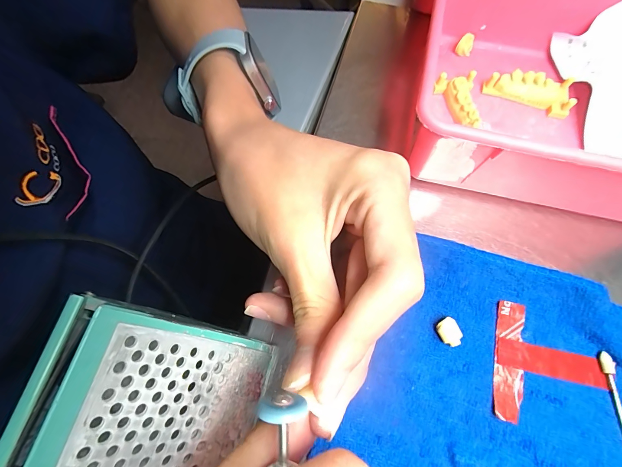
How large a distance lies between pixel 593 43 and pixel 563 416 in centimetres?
23.7

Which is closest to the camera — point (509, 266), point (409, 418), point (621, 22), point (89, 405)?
point (89, 405)

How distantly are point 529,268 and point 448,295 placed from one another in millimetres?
48

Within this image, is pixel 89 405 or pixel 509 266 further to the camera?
pixel 509 266

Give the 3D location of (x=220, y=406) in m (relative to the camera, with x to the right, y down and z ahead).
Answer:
(-0.045, 0.085, 0.155)

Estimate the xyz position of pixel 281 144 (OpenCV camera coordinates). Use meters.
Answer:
(-0.013, -0.039, 0.138)

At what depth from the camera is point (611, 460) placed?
150 mm

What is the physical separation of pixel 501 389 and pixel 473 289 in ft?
0.17

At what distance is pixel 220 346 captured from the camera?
0.516 ft

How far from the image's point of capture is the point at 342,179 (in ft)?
0.41

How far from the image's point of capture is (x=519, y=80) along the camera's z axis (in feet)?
0.70

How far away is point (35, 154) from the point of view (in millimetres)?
208

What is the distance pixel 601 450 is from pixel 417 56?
298 millimetres

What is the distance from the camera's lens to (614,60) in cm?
21.7

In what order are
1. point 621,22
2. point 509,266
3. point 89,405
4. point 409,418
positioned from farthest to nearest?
point 621,22 → point 509,266 → point 409,418 → point 89,405

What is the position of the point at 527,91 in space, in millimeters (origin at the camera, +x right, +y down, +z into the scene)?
(148, -97, 215)

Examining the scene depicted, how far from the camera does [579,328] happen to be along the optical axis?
16.7 cm

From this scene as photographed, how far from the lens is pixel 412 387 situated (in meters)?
0.16

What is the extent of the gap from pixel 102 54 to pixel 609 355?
40.6 centimetres

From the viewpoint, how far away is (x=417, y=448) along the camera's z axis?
0.505ft

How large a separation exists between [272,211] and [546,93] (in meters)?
0.21

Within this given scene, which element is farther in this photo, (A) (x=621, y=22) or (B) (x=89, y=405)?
(A) (x=621, y=22)

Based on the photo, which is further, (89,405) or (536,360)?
(536,360)
